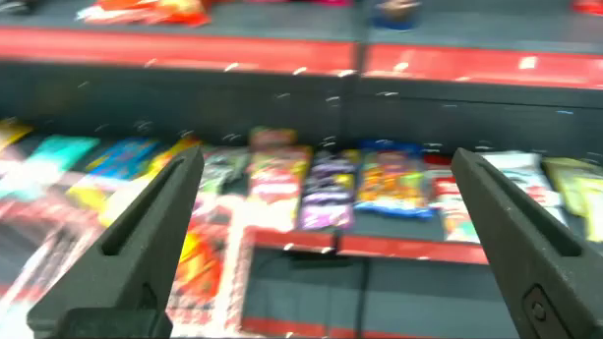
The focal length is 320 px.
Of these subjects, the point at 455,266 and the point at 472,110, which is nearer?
the point at 472,110

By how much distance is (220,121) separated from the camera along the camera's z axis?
89.4 centimetres

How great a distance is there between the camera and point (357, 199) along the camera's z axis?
73.2cm

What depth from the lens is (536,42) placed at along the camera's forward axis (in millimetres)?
399

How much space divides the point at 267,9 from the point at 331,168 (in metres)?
0.41

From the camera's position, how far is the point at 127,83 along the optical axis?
843mm

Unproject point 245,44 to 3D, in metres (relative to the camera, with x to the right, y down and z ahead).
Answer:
(-0.075, -0.168, 0.434)

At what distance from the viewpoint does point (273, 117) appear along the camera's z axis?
2.850ft

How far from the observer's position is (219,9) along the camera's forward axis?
1.744ft

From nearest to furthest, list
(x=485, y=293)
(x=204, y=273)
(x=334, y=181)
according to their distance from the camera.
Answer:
(x=204, y=273) < (x=334, y=181) < (x=485, y=293)

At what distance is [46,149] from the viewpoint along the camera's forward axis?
0.87 meters

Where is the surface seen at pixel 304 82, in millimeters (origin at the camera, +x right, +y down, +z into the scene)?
(8, -212, 784)

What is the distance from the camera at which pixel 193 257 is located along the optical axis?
44.3 cm

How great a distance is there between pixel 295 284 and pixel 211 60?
810 mm

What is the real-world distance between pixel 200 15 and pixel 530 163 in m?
0.81

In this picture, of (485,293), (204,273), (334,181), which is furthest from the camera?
(485,293)

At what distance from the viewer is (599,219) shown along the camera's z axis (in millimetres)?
702

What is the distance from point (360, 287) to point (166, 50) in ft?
2.95

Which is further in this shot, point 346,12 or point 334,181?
point 334,181

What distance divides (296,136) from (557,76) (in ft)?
1.99

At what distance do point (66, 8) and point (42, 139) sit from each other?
552 millimetres

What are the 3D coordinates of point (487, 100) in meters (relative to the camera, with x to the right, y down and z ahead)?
(0.454, -0.167, 0.774)
